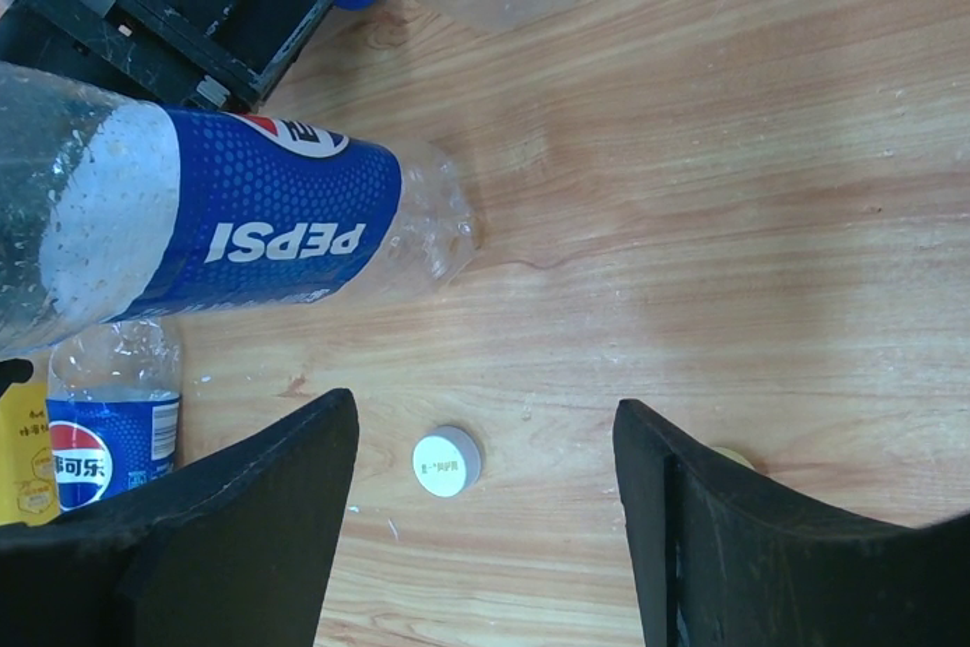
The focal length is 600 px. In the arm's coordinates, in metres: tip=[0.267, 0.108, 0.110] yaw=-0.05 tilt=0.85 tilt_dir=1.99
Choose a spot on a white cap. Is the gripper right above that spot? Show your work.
White cap: pixel (445, 450)
Where the gripper would land: (609, 345)
Gap right in the picture ≈ -0.070 m
Gap up in the picture ≈ -0.051 m
Picture right, in the arm's axes = (cos(yaw), sin(yaw)) = (cos(-0.05), sin(-0.05)) = (0.999, -0.050)
Picture up, in the arm's axes = (-sin(yaw), cos(yaw)) = (0.050, 0.999)
Move = gap right × picture right + gap up × picture up = -0.070 × (0.999, -0.050) + (-0.051) × (0.050, 0.999) = (-0.072, -0.047) m
Goal = tip + move = (0.267, 0.108) + (-0.072, -0.047) = (0.195, 0.061) m
Distance to move = √((-0.072)² + (-0.047)²) = 0.086 m
Lined up (within 0.02 m)? 0.086 ≥ 0.02, so no
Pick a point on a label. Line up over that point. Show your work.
Label: pixel (288, 187)
Where the gripper would land: (609, 345)
Gap right in the picture ≈ -0.050 m
Gap up in the picture ≈ 0.054 m
Picture right, in the arm's axes = (cos(yaw), sin(yaw)) = (cos(-0.05), sin(-0.05)) = (0.999, -0.050)
Picture up, in the arm's axes = (-sin(yaw), cos(yaw)) = (0.050, 0.999)
Move = gap right × picture right + gap up × picture up = -0.050 × (0.999, -0.050) + 0.054 × (0.050, 0.999) = (-0.047, 0.056) m
Goal = tip + move = (0.267, 0.108) + (-0.047, 0.056) = (0.220, 0.164) m
Distance to move = √((-0.047)² + 0.056²) = 0.073 m
Lined up already (within 0.02 m)? 0.073 ≥ 0.02, so no
